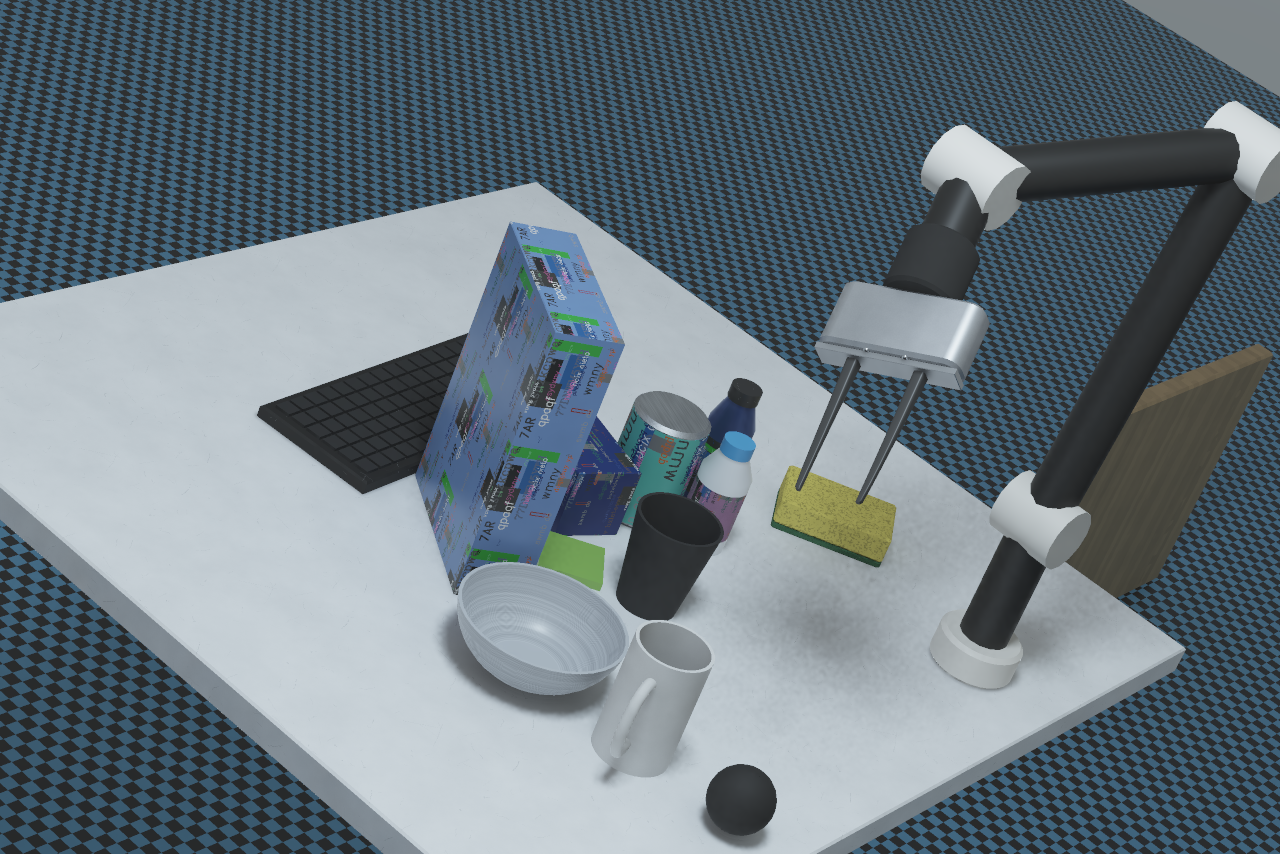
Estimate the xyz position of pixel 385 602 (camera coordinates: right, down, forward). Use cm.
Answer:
(-21.2, 14.6, 259.6)

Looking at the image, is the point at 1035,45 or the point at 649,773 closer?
the point at 649,773

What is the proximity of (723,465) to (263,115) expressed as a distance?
2680mm

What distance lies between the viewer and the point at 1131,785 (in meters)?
4.474

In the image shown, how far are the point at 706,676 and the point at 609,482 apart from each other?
332 mm

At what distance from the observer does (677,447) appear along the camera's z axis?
2786 millimetres

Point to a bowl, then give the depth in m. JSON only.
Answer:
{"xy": [539, 628], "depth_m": 2.623}

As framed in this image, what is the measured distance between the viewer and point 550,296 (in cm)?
256.1

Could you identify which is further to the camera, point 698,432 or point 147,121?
point 147,121

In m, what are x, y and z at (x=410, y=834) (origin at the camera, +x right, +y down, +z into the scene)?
(-0.173, 0.307, 2.348)

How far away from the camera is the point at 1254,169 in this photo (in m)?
2.585

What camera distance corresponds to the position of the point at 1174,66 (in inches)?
281.21

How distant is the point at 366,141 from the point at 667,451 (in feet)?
8.793

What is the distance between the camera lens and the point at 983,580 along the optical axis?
2791 millimetres

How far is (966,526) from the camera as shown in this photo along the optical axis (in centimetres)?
305.6

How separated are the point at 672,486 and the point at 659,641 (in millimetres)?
314

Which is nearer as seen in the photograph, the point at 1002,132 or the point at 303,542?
the point at 303,542

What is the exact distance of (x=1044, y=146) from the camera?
255.2 cm

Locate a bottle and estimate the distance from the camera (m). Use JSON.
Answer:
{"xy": [725, 480], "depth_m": 2.798}
